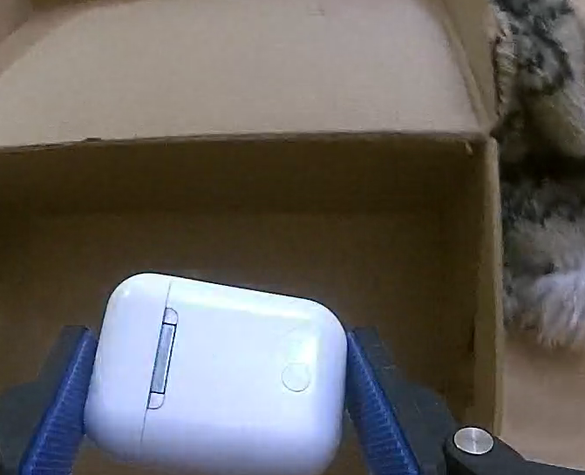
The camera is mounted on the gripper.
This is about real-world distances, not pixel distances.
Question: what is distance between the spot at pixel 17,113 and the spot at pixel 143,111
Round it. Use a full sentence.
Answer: distance from the spot at pixel 17,113 to the spot at pixel 143,111 is roughly 0.07 metres

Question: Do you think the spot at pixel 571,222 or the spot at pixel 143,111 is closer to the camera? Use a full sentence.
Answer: Of the spot at pixel 571,222 and the spot at pixel 143,111, the camera is closer to the spot at pixel 143,111.

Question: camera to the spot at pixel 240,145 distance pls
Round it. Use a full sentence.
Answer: Relative to the camera, the spot at pixel 240,145 sits at a depth of 0.20 metres.

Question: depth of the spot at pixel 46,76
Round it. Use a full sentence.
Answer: The spot at pixel 46,76 appears at a camera distance of 0.24 metres.

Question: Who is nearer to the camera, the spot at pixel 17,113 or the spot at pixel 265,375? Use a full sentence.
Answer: Comparing how far the spot at pixel 17,113 and the spot at pixel 265,375 are from the camera, the nearer is the spot at pixel 265,375.

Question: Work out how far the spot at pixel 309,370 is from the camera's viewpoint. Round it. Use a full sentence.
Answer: The camera sees the spot at pixel 309,370 at a depth of 0.11 metres.

